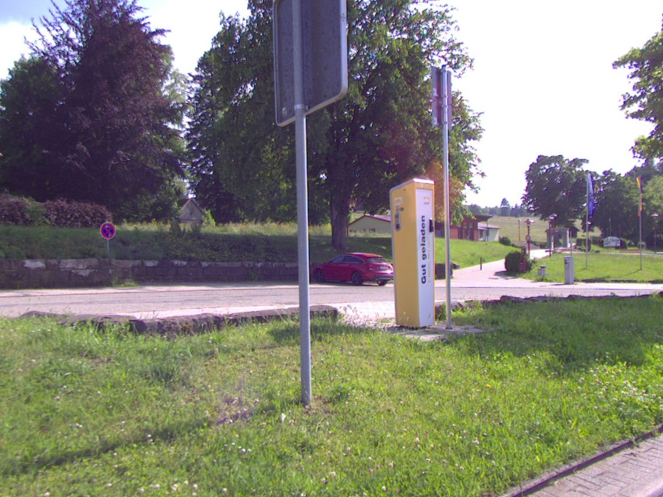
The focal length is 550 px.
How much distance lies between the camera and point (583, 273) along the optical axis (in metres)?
40.2

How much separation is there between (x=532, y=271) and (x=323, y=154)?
15.9 meters

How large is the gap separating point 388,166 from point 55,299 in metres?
21.4

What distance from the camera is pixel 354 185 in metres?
32.3

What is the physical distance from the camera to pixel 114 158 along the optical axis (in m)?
45.9

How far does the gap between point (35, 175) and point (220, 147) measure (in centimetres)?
2509

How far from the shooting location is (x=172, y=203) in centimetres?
6143

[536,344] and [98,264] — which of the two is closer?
[536,344]

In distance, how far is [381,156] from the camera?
105ft

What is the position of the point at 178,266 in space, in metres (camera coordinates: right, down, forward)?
(-6.73, 0.77, 23.70)

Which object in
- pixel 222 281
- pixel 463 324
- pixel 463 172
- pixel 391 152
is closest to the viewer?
pixel 463 324

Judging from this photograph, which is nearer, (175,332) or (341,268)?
(175,332)

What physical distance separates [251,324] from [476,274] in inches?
1244

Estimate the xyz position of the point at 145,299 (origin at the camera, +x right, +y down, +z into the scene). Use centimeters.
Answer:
(-489, 128, 1407)

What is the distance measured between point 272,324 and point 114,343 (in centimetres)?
184

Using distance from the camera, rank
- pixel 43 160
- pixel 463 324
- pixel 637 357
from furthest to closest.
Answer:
pixel 43 160 → pixel 463 324 → pixel 637 357

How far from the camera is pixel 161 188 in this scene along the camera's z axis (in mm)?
60061

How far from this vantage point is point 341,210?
32638mm

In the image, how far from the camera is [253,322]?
602 cm

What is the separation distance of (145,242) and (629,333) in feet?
72.0

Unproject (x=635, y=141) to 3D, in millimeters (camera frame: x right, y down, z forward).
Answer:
(8954, -3047, 17008)

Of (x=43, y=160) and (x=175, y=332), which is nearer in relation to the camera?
(x=175, y=332)

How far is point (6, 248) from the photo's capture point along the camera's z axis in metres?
17.7
